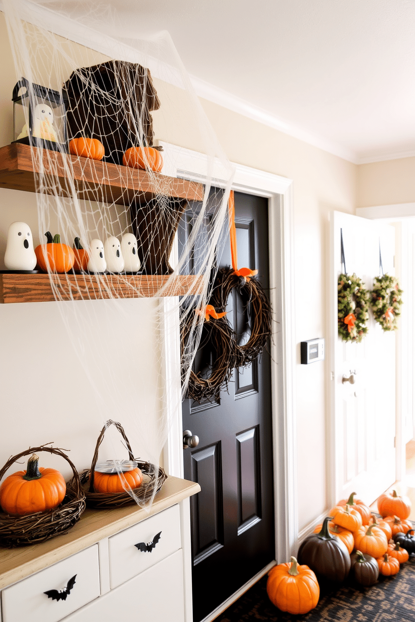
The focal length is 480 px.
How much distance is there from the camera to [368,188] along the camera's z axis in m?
3.40

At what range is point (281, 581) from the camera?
2.25 metres

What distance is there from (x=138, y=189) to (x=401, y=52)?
1222mm

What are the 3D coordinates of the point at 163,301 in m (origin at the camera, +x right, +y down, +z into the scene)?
(-0.16, -0.03, 1.74)

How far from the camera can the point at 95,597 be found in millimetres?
1222

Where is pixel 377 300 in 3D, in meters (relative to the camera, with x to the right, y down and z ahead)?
(1.18, -0.07, 3.32)

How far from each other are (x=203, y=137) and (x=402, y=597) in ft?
7.74

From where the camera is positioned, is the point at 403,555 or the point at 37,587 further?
the point at 403,555

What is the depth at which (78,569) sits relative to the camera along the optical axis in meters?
1.17

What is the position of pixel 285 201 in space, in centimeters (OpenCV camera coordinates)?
(42, -59, 257)

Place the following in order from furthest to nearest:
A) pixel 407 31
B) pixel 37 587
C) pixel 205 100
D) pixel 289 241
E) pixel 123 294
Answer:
pixel 289 241, pixel 205 100, pixel 407 31, pixel 123 294, pixel 37 587

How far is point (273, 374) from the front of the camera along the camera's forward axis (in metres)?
2.63

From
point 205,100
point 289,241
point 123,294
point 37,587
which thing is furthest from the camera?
point 289,241

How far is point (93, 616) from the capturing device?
1216 mm

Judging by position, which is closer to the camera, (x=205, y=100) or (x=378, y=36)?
(x=378, y=36)

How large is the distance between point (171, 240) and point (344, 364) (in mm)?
1933

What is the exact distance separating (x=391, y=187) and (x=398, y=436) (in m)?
1.92

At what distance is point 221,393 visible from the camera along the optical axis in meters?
2.26

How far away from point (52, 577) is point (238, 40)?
173 cm

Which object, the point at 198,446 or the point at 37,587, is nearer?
the point at 37,587

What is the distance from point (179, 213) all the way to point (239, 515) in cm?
161

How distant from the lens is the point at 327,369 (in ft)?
9.90

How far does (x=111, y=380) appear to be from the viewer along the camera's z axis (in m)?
1.60
